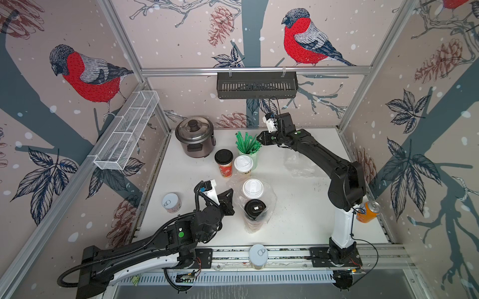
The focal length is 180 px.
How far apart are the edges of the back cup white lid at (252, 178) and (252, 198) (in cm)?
8.3
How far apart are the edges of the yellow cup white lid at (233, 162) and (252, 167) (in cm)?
8.9
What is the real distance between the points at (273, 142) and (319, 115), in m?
0.57
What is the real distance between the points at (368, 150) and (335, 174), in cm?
63.0
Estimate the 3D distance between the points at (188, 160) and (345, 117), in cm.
103.7
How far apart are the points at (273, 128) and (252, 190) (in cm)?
29.4
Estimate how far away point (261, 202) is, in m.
0.72
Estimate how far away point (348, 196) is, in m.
0.53
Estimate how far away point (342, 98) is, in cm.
109.6
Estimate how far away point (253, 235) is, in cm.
80.8
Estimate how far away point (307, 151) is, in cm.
63.4
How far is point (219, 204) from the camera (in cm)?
62.9
